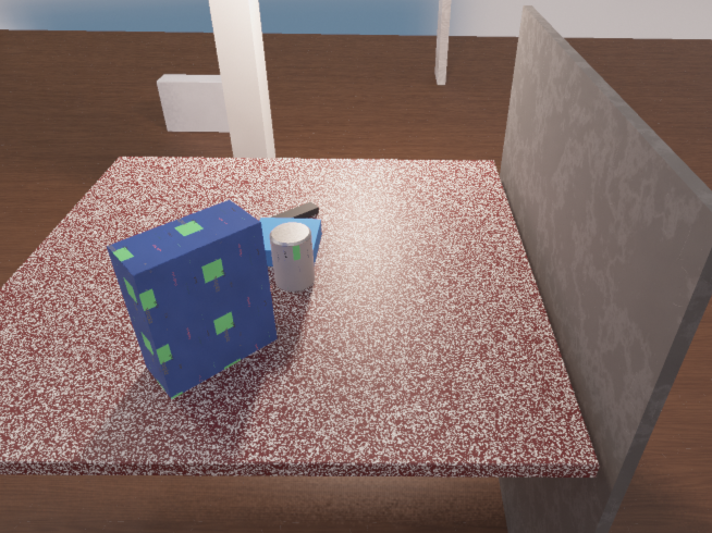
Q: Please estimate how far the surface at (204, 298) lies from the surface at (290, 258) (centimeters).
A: 22.0
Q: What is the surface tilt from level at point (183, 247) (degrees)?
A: 1
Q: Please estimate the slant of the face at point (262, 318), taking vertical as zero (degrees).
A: 0
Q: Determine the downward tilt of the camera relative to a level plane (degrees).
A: 37
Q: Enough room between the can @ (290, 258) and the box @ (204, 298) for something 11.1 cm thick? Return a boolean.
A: false
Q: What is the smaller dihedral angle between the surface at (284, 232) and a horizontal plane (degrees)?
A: 0
